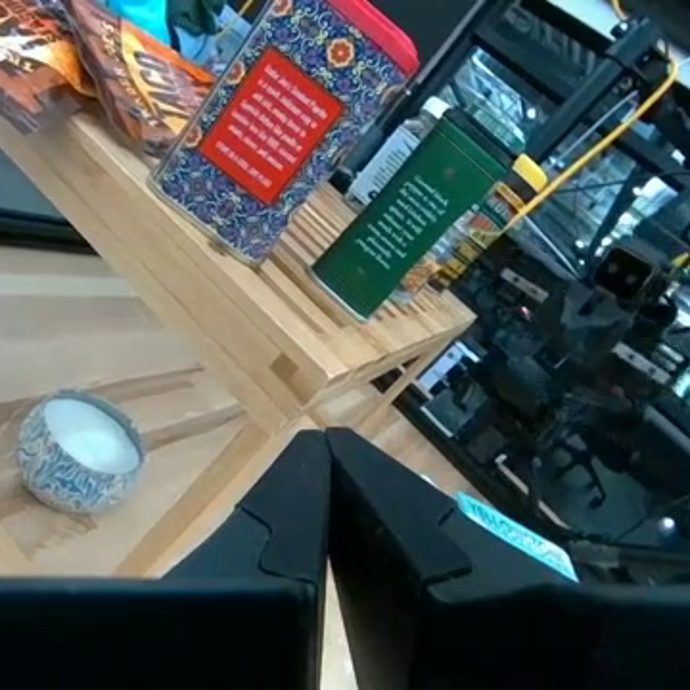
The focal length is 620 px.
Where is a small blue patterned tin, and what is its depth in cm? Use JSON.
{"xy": [307, 87], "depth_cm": 18.7}
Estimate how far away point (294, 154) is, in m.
0.193
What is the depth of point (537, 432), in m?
0.717
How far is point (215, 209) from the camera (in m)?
0.199
